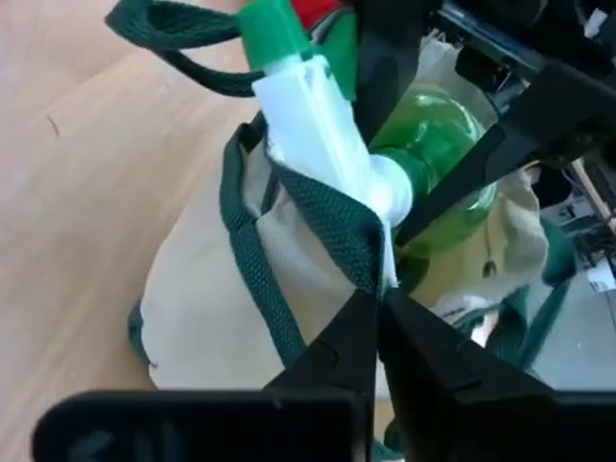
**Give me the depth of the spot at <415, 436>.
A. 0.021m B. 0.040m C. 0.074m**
C. 0.074m

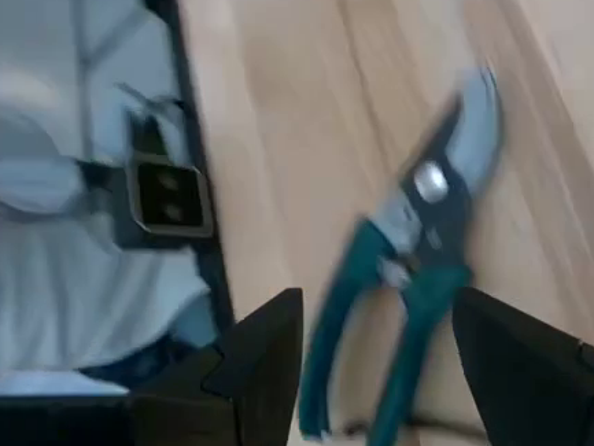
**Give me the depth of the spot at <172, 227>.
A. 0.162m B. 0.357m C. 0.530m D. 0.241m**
D. 0.241m

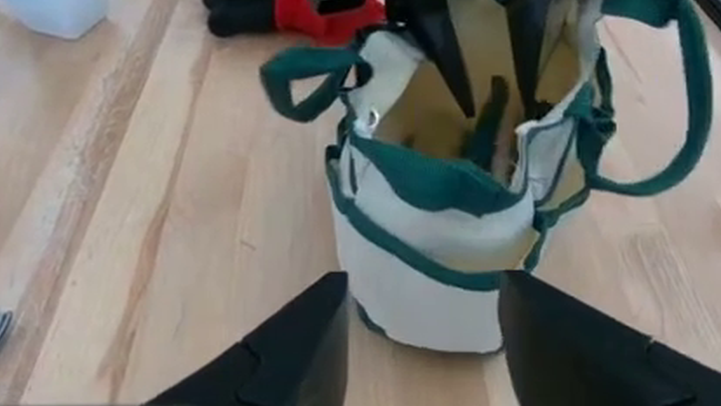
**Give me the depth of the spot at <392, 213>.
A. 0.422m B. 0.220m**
B. 0.220m

